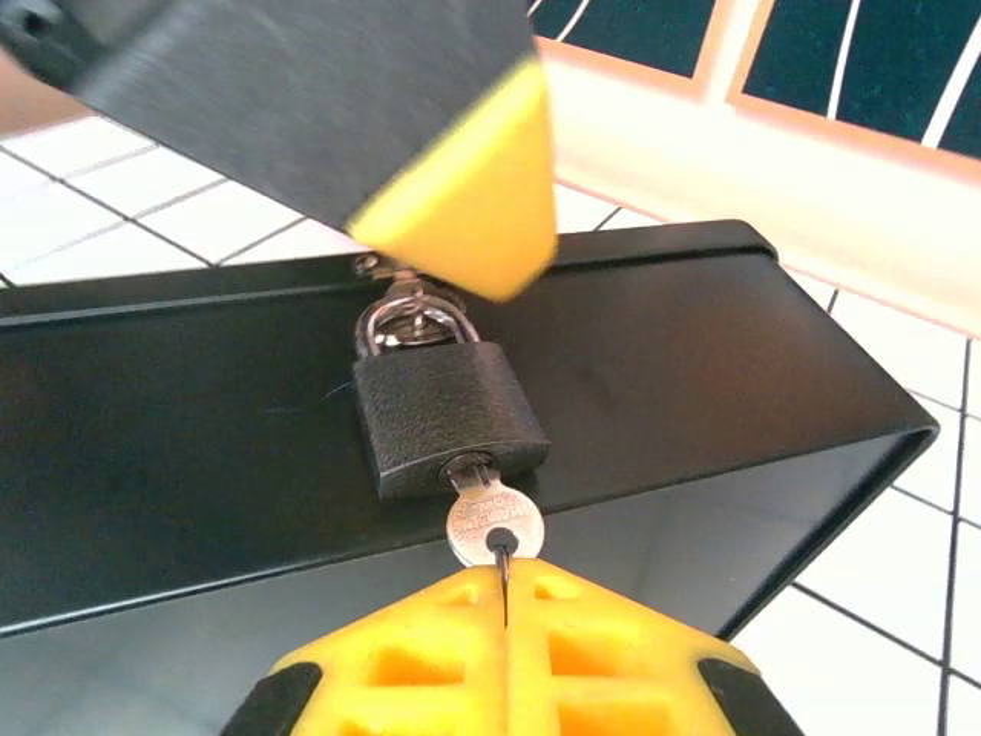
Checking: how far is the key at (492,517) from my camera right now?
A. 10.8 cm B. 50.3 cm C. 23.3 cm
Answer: A. 10.8 cm
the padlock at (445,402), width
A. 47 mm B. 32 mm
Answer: B. 32 mm
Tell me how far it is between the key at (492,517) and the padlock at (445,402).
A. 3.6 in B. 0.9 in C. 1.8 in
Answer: B. 0.9 in
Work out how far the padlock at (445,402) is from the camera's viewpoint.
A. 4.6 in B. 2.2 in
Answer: A. 4.6 in
